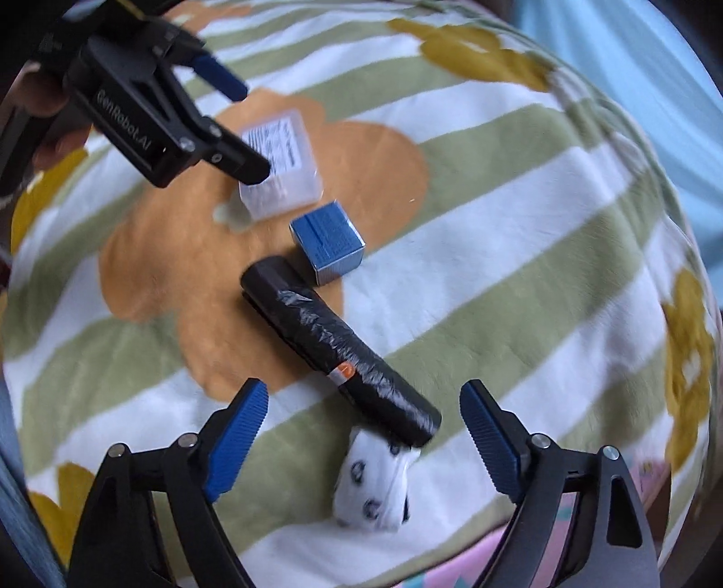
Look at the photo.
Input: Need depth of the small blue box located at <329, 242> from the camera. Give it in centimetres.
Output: The small blue box located at <329, 242> sits about 15.9cm away.
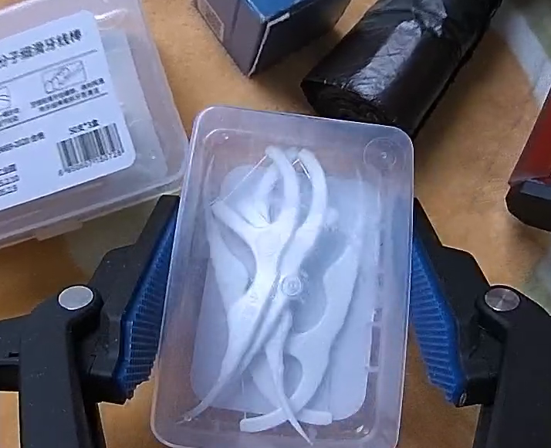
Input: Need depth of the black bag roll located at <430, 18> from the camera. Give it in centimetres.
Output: The black bag roll located at <430, 18> sits about 12.2cm away.
